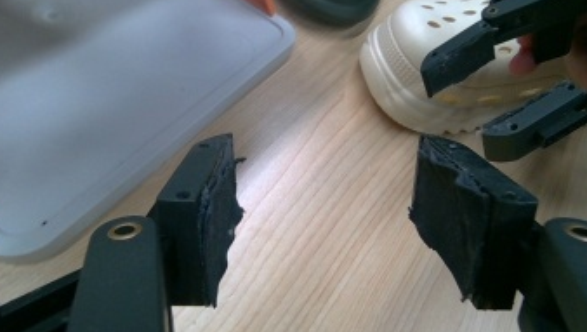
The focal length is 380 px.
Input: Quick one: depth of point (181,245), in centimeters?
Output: 7.6 centimeters
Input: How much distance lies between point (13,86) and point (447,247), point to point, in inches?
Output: 9.6 inches
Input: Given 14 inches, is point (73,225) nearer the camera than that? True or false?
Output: true
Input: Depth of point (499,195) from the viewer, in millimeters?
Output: 72 millimeters
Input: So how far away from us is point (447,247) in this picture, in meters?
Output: 0.089 meters
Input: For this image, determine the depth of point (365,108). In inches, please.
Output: 11.2 inches
